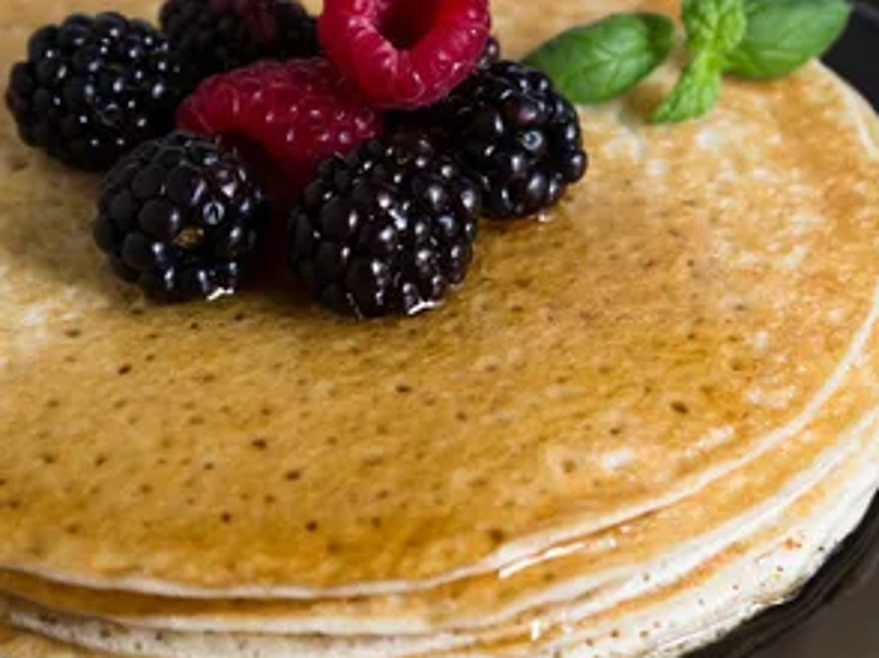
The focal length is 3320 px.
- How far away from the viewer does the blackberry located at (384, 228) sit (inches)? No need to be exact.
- About 18 inches.
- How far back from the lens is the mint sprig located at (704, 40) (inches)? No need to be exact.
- About 20 inches.
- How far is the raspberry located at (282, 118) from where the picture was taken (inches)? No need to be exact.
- About 18 inches.
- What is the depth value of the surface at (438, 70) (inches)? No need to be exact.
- About 18 inches.
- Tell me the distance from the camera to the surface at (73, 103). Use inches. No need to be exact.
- About 19 inches.
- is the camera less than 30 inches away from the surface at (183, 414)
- Yes.
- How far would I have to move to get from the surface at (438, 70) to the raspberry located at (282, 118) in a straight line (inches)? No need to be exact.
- About 1 inch.
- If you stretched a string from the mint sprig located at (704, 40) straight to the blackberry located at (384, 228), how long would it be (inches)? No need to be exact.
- About 3 inches.
